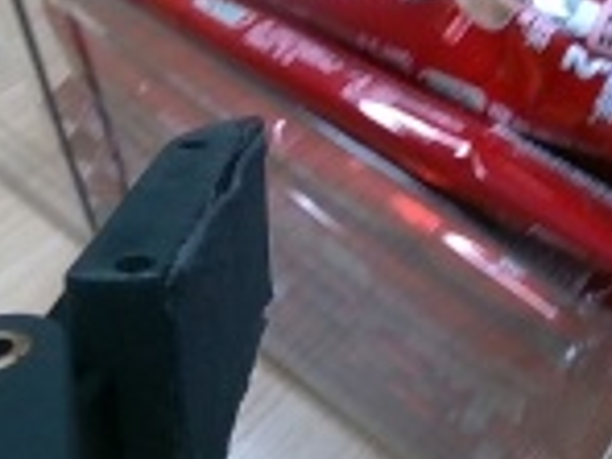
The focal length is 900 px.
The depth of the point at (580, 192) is 14 cm.
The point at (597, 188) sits 14 cm from the camera.
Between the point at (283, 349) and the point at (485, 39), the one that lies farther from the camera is the point at (283, 349).
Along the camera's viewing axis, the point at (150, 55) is 19 cm out.
